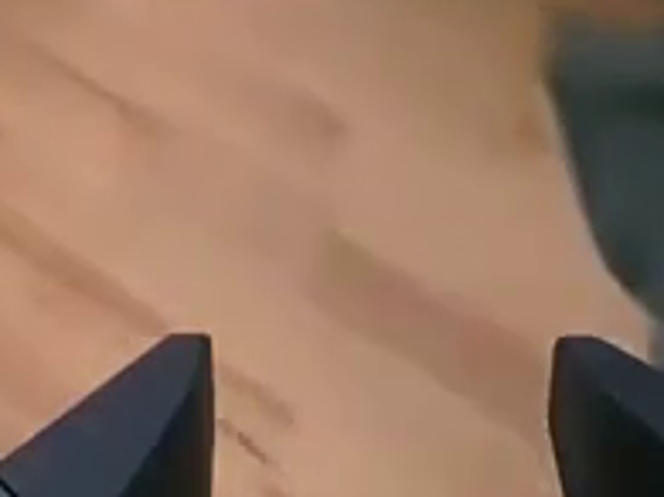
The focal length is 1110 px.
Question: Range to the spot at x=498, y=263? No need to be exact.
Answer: 468 millimetres from the camera.

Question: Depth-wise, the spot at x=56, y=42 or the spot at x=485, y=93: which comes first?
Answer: The spot at x=485, y=93 is closer to the camera.

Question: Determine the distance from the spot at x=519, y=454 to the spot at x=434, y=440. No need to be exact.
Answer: Roughly 37 millimetres in a straight line.

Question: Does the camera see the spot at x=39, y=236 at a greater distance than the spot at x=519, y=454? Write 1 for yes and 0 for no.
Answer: 1

